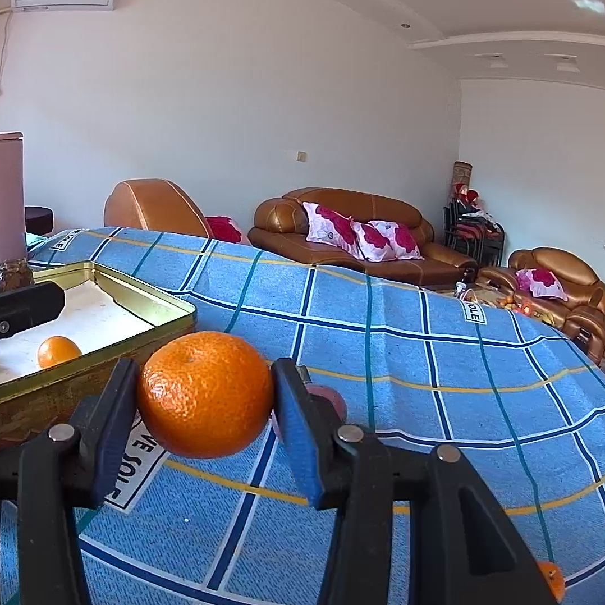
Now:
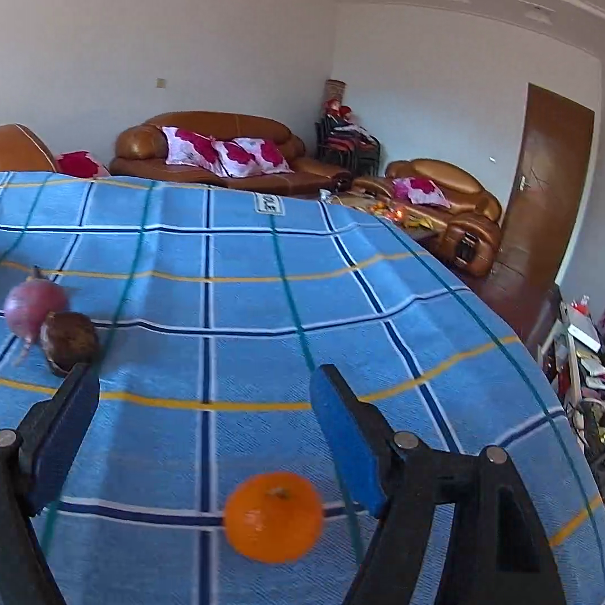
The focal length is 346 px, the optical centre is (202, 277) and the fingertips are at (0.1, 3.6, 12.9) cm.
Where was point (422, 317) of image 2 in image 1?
[601, 428]
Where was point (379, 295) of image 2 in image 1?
[568, 408]
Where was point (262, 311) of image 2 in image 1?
[485, 423]
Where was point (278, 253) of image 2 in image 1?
[486, 363]
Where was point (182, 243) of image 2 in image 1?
[407, 347]
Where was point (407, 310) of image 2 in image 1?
[590, 422]
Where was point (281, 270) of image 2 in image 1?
[491, 381]
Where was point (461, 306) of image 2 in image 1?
out of view
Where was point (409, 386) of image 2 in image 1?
[592, 488]
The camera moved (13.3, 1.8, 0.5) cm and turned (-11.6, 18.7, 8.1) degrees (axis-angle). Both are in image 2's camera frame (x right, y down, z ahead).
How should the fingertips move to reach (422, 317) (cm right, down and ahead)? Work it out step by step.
Match in image 1: (601, 428)
Lens distortion: too large to triangulate
Estimated depth ~ 24.3 cm
Right of the camera ~ 18.2 cm
Down from the camera ~ 3.3 cm
Offset = (right, down, depth) - fingertips = (18.2, 3.3, 24.3) - (0.1, 3.6, 12.9) = (18.1, -0.3, 11.4) cm
Is that point where the fingertips would close? no
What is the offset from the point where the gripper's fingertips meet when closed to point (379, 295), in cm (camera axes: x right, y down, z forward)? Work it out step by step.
Match in image 1: (568, 408)
Lens distortion: too large to triangulate
Estimated depth ~ 29.0 cm
Right of the camera ~ 16.4 cm
Down from the camera ~ 1.7 cm
Offset = (right, down, depth) - fingertips = (16.4, 1.7, 29.0) - (0.1, 3.6, 12.9) = (16.3, -1.9, 16.1) cm
Is that point where the fingertips would close? no
